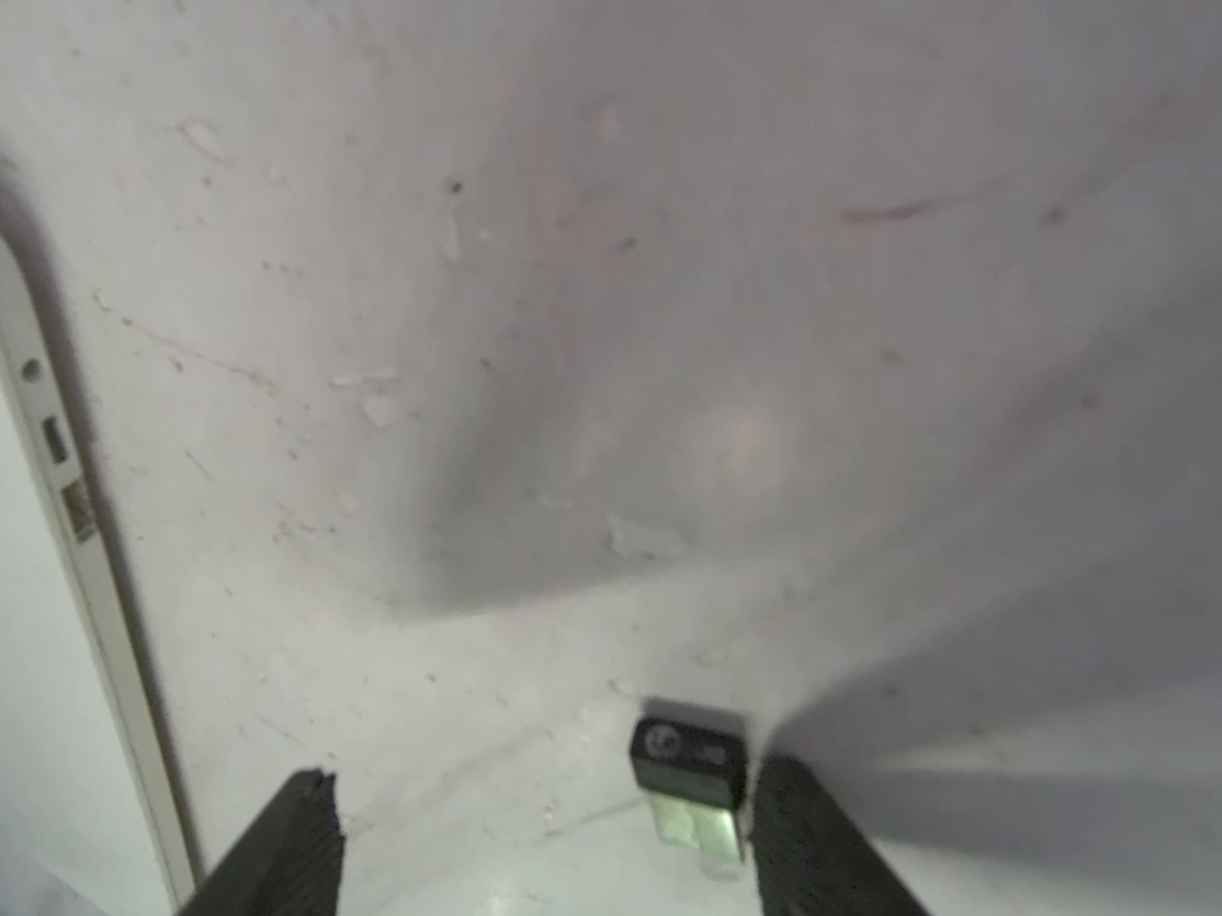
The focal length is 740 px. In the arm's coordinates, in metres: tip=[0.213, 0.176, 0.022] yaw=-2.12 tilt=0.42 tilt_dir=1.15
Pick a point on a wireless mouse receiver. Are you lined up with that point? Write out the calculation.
Wireless mouse receiver: pixel (687, 756)
Where the gripper would land: (584, 718)
Error right in the image ≈ 0.015 m
Error up in the image ≈ 0.004 m
Image right, in the arm's axes = (cos(yaw), sin(yaw)) = (cos(-2.12), sin(-2.12)) = (-0.522, -0.853)
Image up, in the arm's axes = (-sin(yaw), cos(yaw)) = (0.853, -0.522)
Move = error right × image right + error up × image up = 0.015 × (-0.522, -0.853) + 0.004 × (0.853, -0.522) = (-0.004, -0.015) m
Target = tip + move = (0.213, 0.176) + (-0.004, -0.015) = (0.209, 0.161) m
Distance to move = √((-0.004)² + (-0.015)²) = 0.016 m
Lined up (within 0.02 m)? 0.016 < 0.02, so yes
